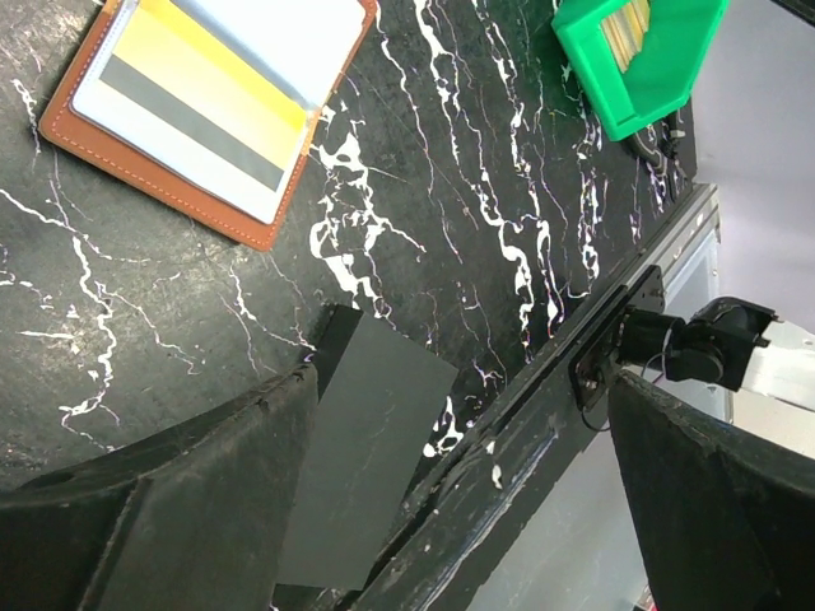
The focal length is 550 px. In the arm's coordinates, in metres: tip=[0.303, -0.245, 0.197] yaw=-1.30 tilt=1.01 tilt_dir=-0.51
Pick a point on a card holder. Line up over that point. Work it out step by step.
Card holder: at (68, 130)
Where the gripper would land: (183, 288)
Error right in the picture ~ -0.042 m
Error up in the picture ~ 0.070 m
Picture right, in the arm's axes = (cos(yaw), sin(yaw)) = (cos(-1.30), sin(-1.30)) = (0.267, -0.964)
Picture up, in the arm's axes = (-sin(yaw), cos(yaw)) = (0.964, 0.267)
Move = error right * picture right + error up * picture up = -0.042 * (0.267, -0.964) + 0.070 * (0.964, 0.267) = (0.056, 0.059) m
New position = tip + move = (0.303, -0.245) + (0.056, 0.059) = (0.359, -0.186) m
Length of the move = sqrt(0.056**2 + 0.059**2) = 0.081 m
Lined up already (within 0.02 m)? 0.081 >= 0.02, so no
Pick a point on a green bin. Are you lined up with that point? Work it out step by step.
Green bin: at (638, 96)
Where the gripper would land: (183, 288)
Error right in the picture ~ 0.383 m
Error up in the picture ~ 0.125 m
Picture right, in the arm's axes = (cos(yaw), sin(yaw)) = (cos(-1.30), sin(-1.30)) = (0.267, -0.964)
Picture up, in the arm's axes = (-sin(yaw), cos(yaw)) = (0.964, 0.267)
Move = error right * picture right + error up * picture up = 0.383 * (0.267, -0.964) + 0.125 * (0.964, 0.267) = (0.223, -0.336) m
New position = tip + move = (0.303, -0.245) + (0.223, -0.336) = (0.526, -0.581) m
Length of the move = sqrt(0.223**2 + (-0.336)**2) = 0.403 m
Lined up (within 0.02 m)? 0.403 >= 0.02, so no
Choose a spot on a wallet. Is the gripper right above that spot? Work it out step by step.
Wallet: at (199, 82)
Where the gripper would land: (183, 288)
Error right in the picture ~ 0.010 m
Error up in the picture ~ 0.094 m
Picture right, in the arm's axes = (cos(yaw), sin(yaw)) = (cos(-1.30), sin(-1.30)) = (0.267, -0.964)
Picture up, in the arm's axes = (-sin(yaw), cos(yaw)) = (0.964, 0.267)
Move = error right * picture right + error up * picture up = 0.010 * (0.267, -0.964) + 0.094 * (0.964, 0.267) = (0.093, 0.015) m
New position = tip + move = (0.303, -0.245) + (0.093, 0.015) = (0.396, -0.230) m
Length of the move = sqrt(0.093**2 + 0.015**2) = 0.094 m
Lined up (within 0.02 m)? 0.094 >= 0.02, so no
